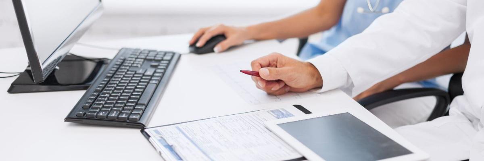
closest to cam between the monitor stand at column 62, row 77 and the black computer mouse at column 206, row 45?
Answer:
The monitor stand
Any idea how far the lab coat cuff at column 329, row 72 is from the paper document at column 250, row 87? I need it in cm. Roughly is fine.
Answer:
19 cm
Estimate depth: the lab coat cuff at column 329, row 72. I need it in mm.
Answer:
1542 mm
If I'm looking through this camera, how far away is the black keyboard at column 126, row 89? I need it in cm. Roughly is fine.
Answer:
149 cm
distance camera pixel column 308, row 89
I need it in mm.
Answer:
1548 mm
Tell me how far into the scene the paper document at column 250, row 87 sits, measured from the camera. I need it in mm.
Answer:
1579 mm
